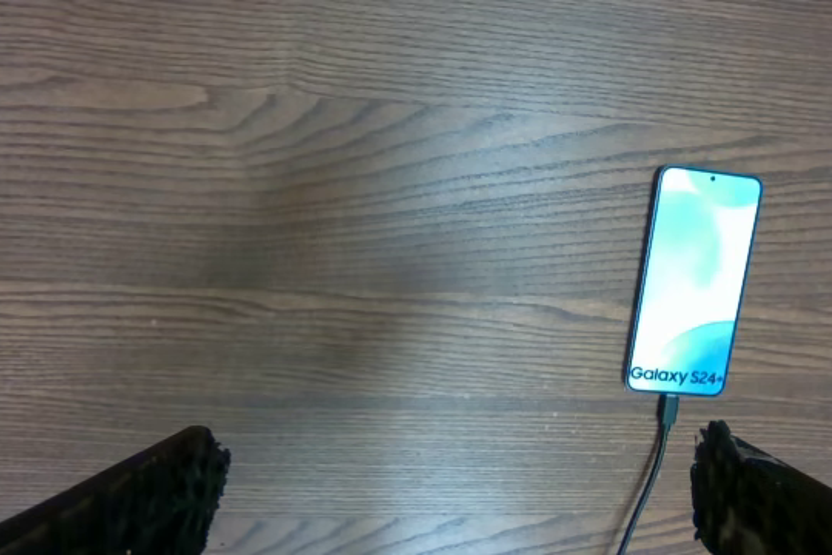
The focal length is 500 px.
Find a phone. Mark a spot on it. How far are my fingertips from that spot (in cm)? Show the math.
Where the fingertips would meet: pixel (460, 455), depth ~ 9.5 cm
Phone: pixel (698, 278), depth ~ 34.5 cm
Forward = object depth - fingertip depth = 34.5 - 9.5 = 25.0 cm
Right of the fingertips ~ 16.2 cm
Down from the fingertips ~ -3.4 cm
Straight-line distance = sqrt(forward**2 + right**2 + down**2) = sqrt(25.0**2 + 16.2**2 + (-3.4)**2) = 30.0 cm
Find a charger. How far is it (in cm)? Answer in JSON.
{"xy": [666, 417], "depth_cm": 36.1}
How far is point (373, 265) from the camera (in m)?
0.326
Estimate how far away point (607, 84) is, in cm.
32.6
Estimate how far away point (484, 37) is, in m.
0.313
